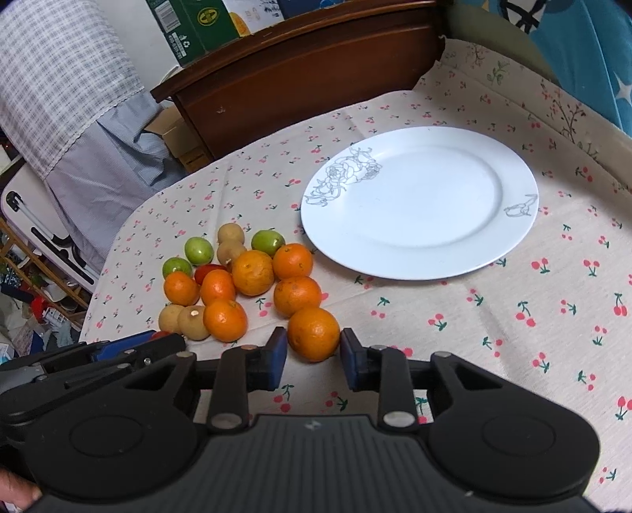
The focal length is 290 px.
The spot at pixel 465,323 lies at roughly 6 in from the camera.
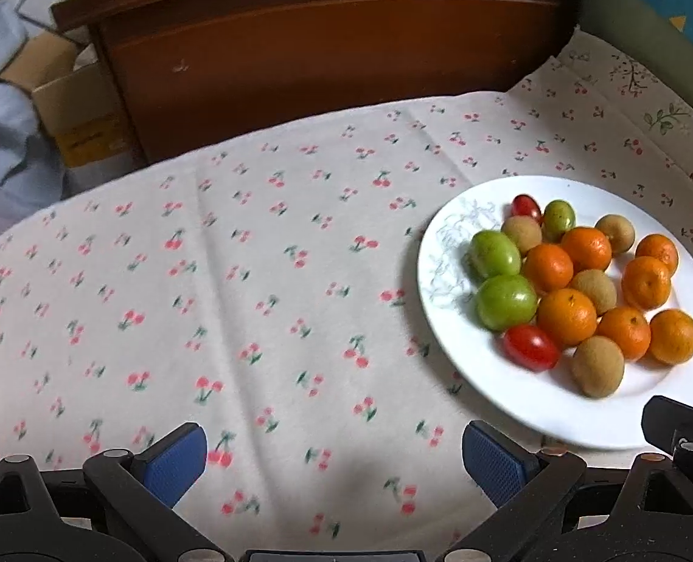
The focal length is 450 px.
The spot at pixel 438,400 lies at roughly 9 in from the camera.
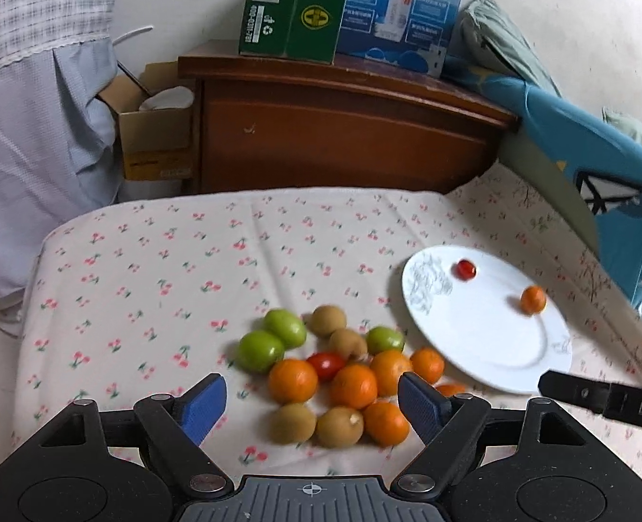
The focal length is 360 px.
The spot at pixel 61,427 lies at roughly 3 in from the camera.
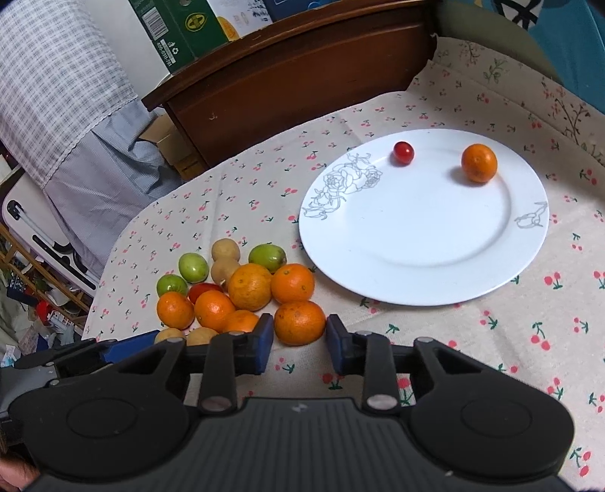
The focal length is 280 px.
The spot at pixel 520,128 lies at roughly 8 in from the camera.
